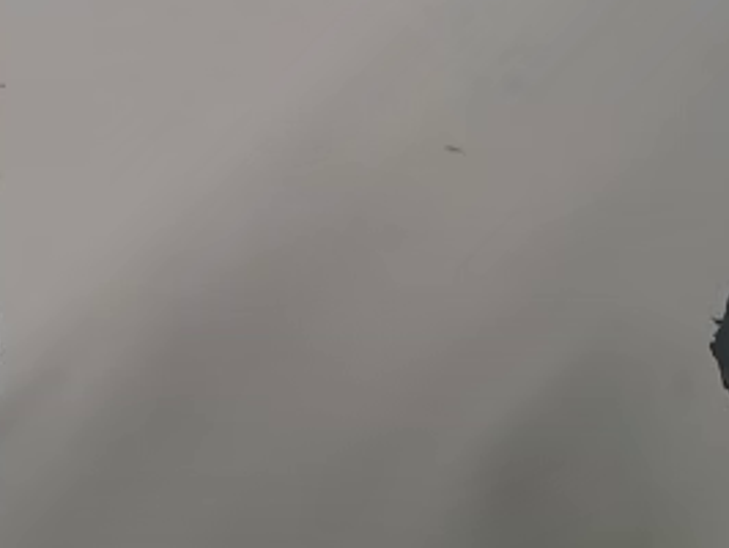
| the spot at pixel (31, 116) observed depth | 17 centimetres |
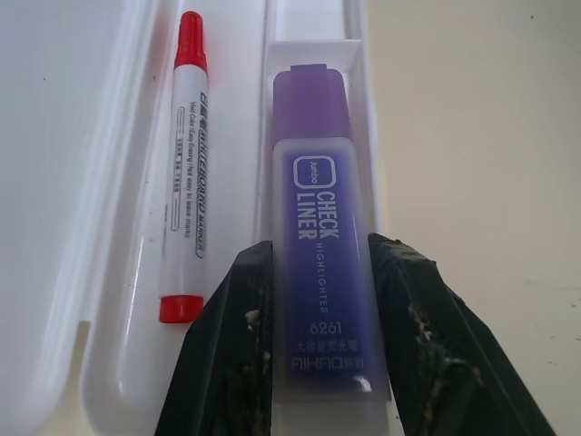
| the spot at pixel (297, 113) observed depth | 11 centimetres |
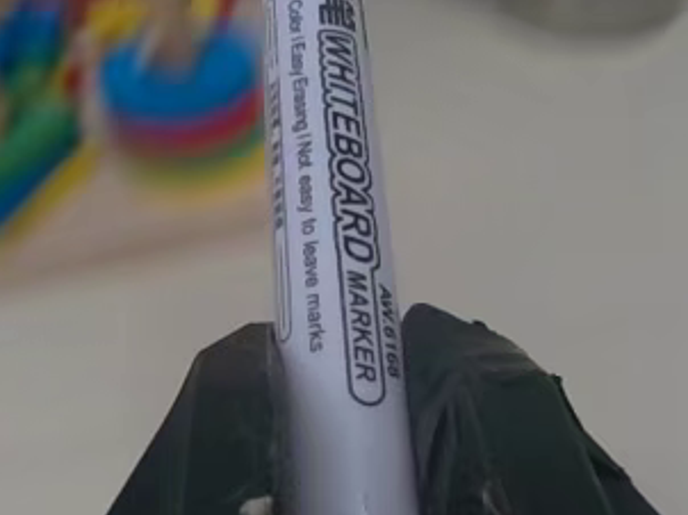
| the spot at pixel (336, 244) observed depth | 10 centimetres |
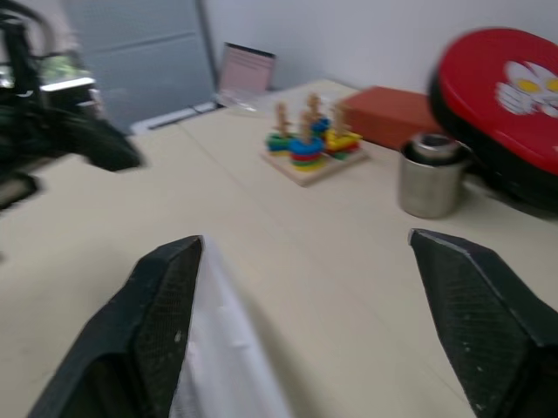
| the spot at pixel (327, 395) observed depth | 24 centimetres |
